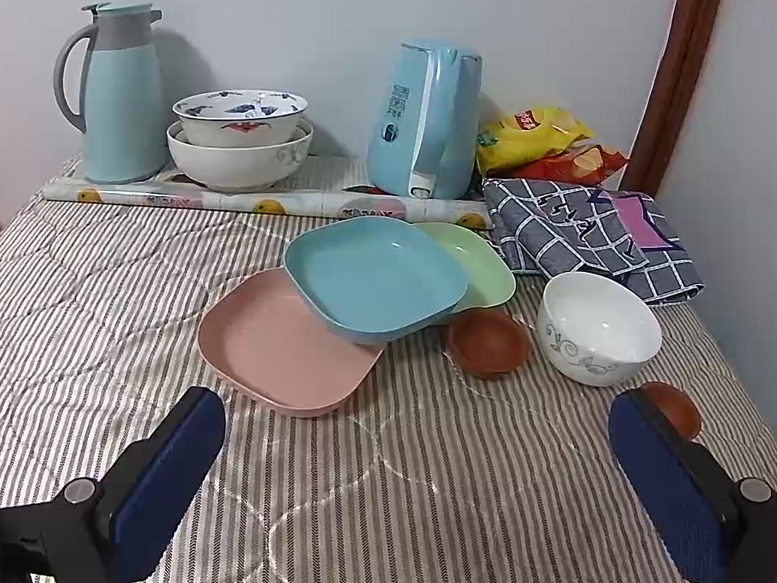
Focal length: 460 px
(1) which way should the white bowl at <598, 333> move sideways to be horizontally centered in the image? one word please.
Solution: left
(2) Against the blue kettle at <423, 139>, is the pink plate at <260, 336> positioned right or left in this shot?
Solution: left
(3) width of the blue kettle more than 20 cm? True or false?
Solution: false
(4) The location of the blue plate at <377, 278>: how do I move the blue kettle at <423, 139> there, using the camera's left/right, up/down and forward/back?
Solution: 4.3 cm to the left, 15.1 cm down and 8.5 cm back
